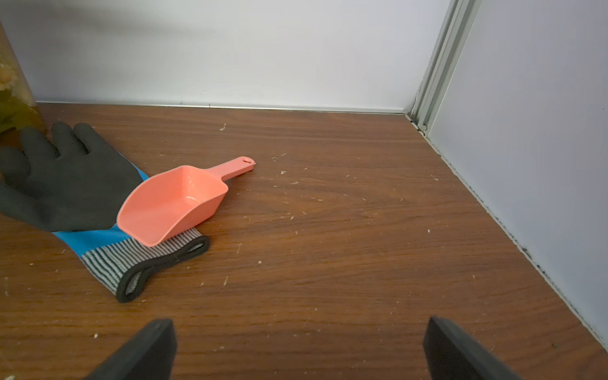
Is the spot at <51, 300> nearer the camera than the spot at <220, 115> is? Write 1 for yes and 0 for no.
Answer:
1
Is the spot at <187, 331> nearer the camera than the spot at <475, 371> is? Write 1 for yes and 0 for no.
Answer:
0
Is the spot at <374, 213> nearer the camera than the spot at <244, 344> is? Write 1 for yes and 0 for no.
Answer:
0
How far does the camera sit from the spot at <462, 219>? Round it. Write numbers in words.
Answer:
Thirty-one centimetres.
